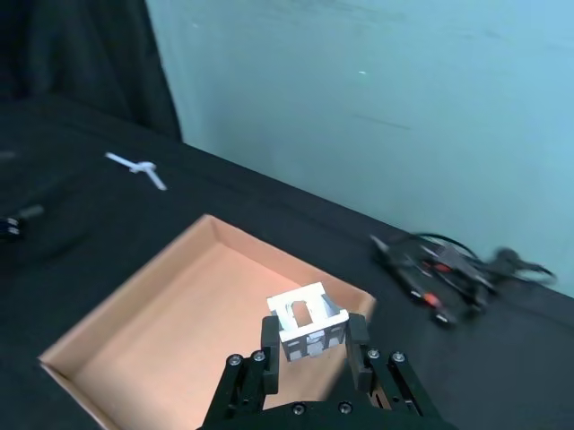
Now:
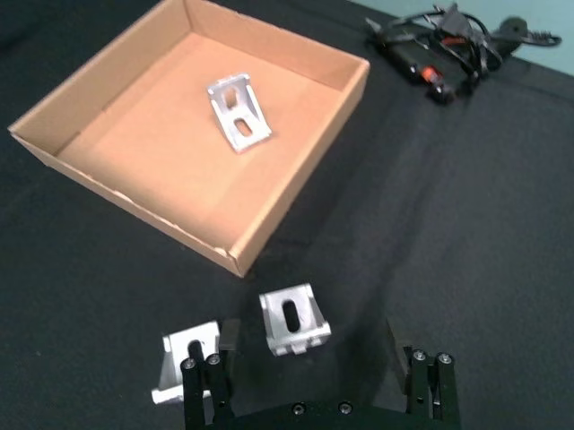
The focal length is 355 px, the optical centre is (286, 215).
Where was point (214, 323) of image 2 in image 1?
out of view
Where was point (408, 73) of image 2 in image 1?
[411, 294]
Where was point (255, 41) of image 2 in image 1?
[271, 260]
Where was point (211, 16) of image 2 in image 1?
[234, 236]
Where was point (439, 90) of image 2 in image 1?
[441, 319]
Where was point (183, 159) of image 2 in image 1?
[195, 385]
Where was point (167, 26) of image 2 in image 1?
[195, 243]
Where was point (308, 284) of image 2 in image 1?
out of view
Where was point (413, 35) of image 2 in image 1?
[413, 260]
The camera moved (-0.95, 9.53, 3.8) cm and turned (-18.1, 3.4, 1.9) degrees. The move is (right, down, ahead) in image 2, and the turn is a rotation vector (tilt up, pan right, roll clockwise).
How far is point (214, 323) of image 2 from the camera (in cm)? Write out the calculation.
Same point in image 1: out of view, so can't triangulate
Estimated depth ≈ 22.8 cm
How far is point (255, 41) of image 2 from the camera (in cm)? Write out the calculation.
Same point in image 1: (271, 260)
Lens distortion: small
With the camera's turn undone = (271, 260) rotated by (18.1, -3.4, -1.9) degrees = (249, 148)
Parallax in y = 148 - 41 = 107 px
Pixels from centre = 148 - 215 = -67 px
Depth = (focal length × move down - pixels from centre × move ahead) / parallax = (355 × 9.53 - (-67) × 3.8) / 107 = (3383.15 - (-254.6)) / 107 = 3637.75 / 107 = 34.0 cm
